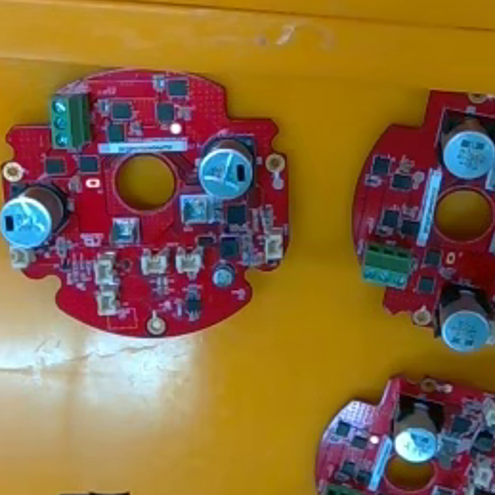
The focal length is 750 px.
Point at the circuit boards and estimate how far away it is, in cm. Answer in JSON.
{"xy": [146, 199], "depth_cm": 24.9}
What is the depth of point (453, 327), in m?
0.251
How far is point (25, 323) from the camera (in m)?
0.271
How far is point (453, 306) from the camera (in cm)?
25.4
